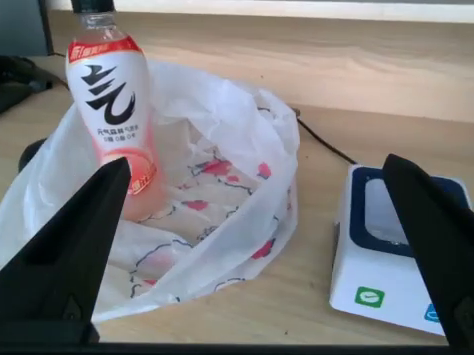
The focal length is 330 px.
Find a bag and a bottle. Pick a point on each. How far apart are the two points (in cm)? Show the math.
Bag: at (203, 245), depth ≈ 26.5 cm
Bottle: at (108, 71), depth ≈ 25.2 cm
Gap in the image plane ≈ 15.3 cm
Depth gap = 26.5 − 25.2 = 1.3 cm
Distance = √(gap in the image plane² + depth gap²) = √(15.3² + 1.3²) = 15.4 cm
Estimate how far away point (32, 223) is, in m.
0.280
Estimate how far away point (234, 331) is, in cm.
24.5
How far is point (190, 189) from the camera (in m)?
0.385
